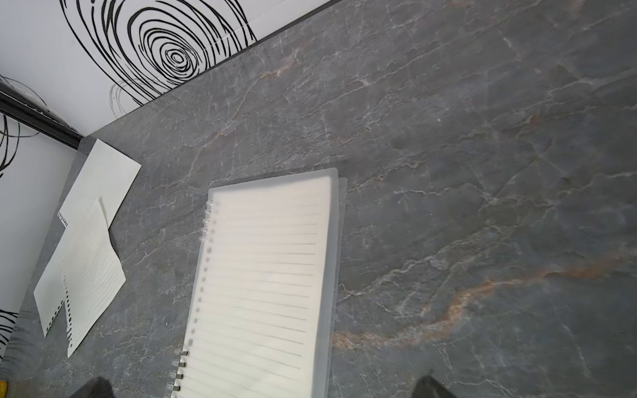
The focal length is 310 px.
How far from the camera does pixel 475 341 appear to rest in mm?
187

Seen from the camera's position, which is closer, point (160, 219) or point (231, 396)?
point (231, 396)

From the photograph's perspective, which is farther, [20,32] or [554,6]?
[20,32]

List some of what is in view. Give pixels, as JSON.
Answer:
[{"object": "frosted clear notebook", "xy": [260, 296]}]

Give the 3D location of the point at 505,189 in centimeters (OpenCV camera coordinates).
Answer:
(11.0, -0.4, 21.1)

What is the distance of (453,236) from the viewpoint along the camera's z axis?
0.21m

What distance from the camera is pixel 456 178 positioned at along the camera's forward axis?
8.91 inches

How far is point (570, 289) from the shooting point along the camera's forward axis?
0.589ft

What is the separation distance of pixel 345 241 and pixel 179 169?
0.27m

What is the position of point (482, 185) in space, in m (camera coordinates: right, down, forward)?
(0.101, -0.007, 0.217)

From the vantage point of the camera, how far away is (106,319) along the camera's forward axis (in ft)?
1.17

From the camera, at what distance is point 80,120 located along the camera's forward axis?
645 mm

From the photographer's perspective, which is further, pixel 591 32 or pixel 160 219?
pixel 160 219

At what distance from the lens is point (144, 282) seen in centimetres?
34.5

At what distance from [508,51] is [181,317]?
34.8 cm

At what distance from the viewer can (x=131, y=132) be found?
511mm

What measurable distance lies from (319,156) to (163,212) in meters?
0.23

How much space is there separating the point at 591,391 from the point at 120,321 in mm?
421
